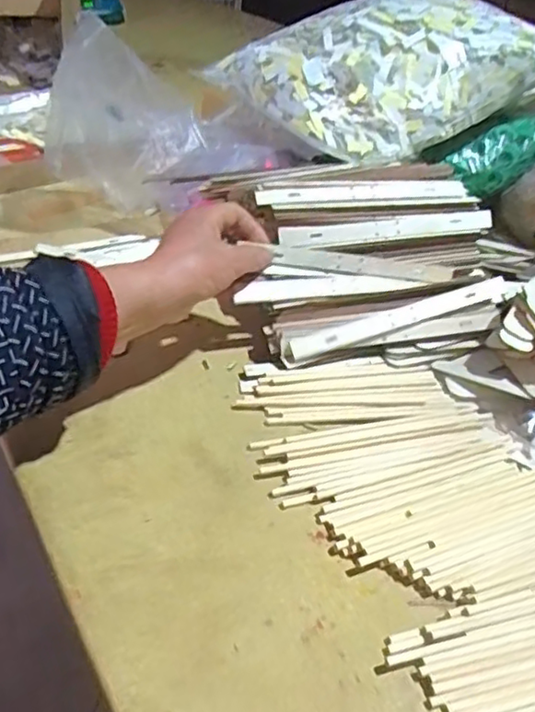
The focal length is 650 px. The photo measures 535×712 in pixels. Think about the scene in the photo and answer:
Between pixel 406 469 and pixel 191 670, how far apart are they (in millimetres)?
198

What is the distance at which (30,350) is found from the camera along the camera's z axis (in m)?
0.37

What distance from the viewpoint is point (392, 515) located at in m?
0.42

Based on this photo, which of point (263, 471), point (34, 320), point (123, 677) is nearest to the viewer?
point (123, 677)

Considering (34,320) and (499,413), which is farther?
(499,413)

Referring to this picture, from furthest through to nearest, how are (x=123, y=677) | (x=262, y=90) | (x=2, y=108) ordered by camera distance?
(x=2, y=108) → (x=262, y=90) → (x=123, y=677)

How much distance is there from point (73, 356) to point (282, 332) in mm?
198

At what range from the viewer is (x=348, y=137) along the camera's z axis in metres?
0.68

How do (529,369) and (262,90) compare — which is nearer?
(529,369)

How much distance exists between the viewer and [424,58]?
2.309 feet

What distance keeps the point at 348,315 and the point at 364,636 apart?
0.27 m

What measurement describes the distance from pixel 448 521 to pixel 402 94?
0.47 metres

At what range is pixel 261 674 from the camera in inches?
13.42

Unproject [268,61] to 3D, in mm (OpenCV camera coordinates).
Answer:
(1, -326, 720)

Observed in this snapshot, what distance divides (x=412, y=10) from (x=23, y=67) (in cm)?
80.9

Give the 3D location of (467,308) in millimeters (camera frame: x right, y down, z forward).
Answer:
(171, -40, 557)

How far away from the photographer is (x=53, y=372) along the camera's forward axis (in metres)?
0.38

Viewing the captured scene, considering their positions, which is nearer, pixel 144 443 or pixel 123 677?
pixel 123 677

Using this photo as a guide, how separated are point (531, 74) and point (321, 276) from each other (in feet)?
1.32

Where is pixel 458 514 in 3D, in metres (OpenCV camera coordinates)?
(0.124, 0.103, 0.425)

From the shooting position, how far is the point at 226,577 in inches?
15.02

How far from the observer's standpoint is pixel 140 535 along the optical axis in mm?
400

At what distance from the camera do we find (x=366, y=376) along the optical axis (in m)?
0.54
